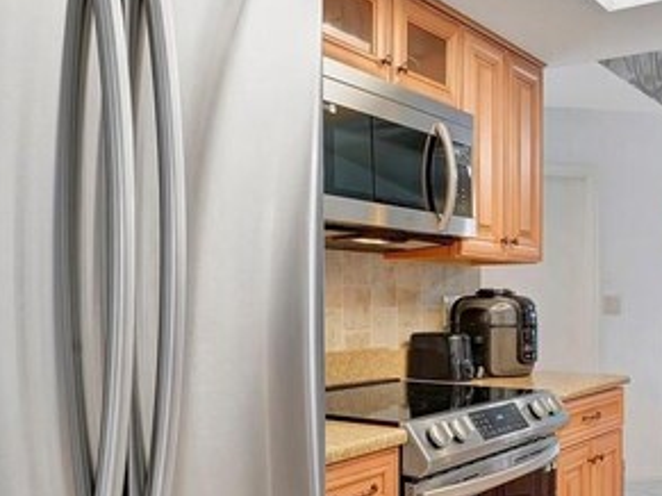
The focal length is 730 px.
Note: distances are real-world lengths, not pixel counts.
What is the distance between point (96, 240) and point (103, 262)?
0.09 feet

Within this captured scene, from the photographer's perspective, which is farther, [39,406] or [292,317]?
[292,317]

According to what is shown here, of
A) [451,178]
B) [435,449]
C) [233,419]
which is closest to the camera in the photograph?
[233,419]

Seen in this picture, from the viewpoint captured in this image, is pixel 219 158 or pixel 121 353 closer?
pixel 121 353

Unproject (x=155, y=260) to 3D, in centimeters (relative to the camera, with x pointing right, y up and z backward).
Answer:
(-22, -2, -97)

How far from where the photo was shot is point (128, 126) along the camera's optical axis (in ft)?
3.03

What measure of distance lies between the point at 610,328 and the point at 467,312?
258cm

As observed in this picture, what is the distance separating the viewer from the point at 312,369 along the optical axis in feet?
4.06

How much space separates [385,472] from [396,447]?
6cm

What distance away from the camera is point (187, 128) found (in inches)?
41.1

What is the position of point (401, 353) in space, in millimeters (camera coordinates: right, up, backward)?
(272, -404, -2746)

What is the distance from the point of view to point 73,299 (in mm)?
891

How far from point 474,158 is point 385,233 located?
0.61 metres

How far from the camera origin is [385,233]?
2.31 meters

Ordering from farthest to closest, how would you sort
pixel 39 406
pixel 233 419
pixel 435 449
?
pixel 435 449, pixel 233 419, pixel 39 406

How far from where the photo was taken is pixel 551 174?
511cm

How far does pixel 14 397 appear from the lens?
83 centimetres

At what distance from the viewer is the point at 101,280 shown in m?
0.91

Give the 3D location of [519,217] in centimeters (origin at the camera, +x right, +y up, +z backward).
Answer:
(78, 12, -297)

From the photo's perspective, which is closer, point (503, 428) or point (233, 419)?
point (233, 419)

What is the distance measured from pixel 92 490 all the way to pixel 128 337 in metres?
0.18

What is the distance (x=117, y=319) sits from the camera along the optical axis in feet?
2.94

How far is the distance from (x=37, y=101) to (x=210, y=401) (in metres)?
0.43
